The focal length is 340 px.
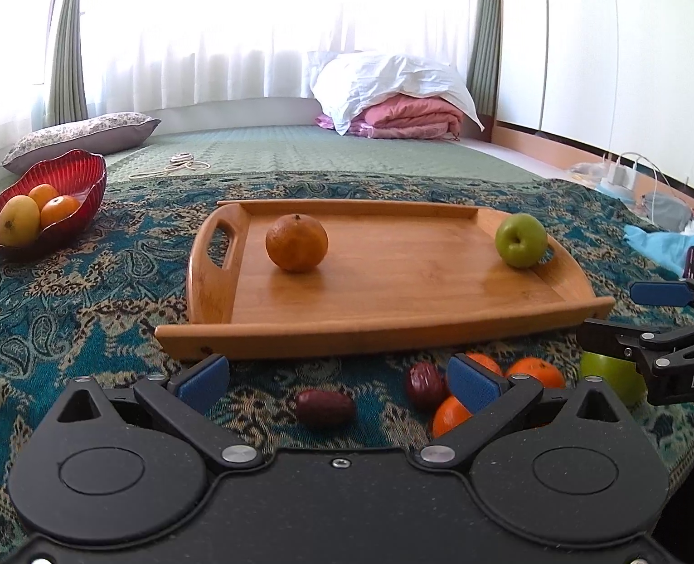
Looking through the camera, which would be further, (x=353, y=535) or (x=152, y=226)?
(x=152, y=226)

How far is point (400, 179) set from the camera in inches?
24.86

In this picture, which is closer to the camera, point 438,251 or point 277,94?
point 438,251

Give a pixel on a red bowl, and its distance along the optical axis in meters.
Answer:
(77, 179), 0.398 meters

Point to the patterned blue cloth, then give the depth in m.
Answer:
(93, 301), 0.229 m

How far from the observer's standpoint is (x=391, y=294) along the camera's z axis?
0.271 meters

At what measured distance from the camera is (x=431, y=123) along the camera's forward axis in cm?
131.7

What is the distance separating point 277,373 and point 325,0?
1765 mm

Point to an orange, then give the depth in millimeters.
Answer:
(296, 243), 265 millimeters

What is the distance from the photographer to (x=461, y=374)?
0.394ft

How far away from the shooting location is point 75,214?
309 millimetres

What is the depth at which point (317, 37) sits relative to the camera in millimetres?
1332

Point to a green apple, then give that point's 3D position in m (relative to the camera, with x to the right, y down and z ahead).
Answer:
(520, 240), at (0.174, -0.041, 0.307)

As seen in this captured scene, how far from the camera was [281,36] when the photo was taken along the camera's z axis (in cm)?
128.7

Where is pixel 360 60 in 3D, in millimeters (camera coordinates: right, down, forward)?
(65, -976, 1265)

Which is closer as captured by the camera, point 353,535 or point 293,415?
point 353,535

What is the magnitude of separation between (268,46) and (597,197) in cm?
150.1

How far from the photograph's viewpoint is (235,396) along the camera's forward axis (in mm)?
176

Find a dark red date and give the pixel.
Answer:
[325,408]

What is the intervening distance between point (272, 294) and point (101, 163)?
0.370 meters

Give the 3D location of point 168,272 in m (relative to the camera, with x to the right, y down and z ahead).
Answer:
(-0.163, -0.008, 0.281)

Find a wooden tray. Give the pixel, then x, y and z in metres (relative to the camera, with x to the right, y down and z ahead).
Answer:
(388, 301), at (0.032, 0.015, 0.262)

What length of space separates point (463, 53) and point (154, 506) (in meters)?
2.076
